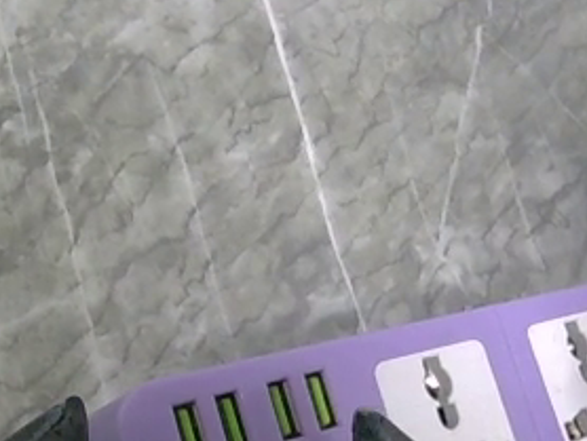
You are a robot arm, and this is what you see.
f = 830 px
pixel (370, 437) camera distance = 5 inches.
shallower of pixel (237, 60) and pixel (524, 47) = Pixel (237, 60).
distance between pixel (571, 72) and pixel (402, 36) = 3 inches.
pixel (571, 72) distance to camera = 12 inches.
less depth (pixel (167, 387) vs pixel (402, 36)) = Pixel (167, 387).
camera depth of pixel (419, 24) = 11 inches.
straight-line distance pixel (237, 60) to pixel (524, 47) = 5 inches.
